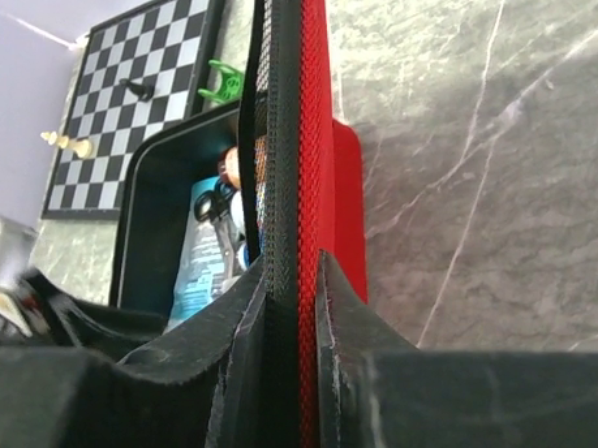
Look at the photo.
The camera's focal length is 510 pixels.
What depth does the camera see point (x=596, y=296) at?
30.4cm

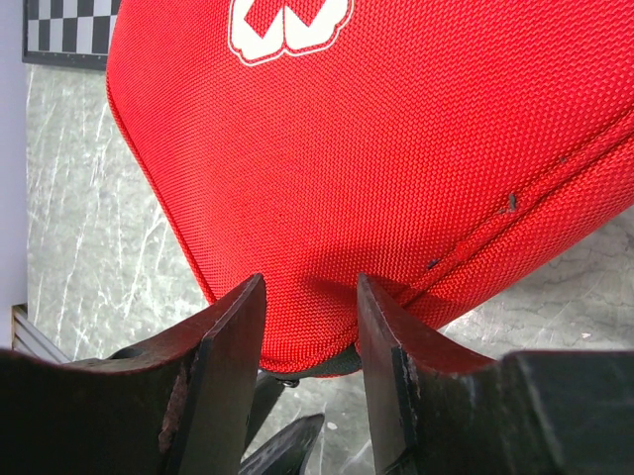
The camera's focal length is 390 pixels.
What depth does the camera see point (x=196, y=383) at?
7.3cm

